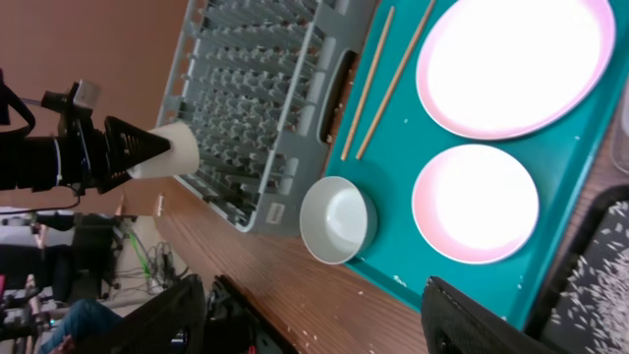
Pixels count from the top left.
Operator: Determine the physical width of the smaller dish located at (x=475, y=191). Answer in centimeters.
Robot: 11.9 cm.
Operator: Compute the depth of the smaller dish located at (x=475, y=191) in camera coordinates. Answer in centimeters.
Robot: 35.1 cm.
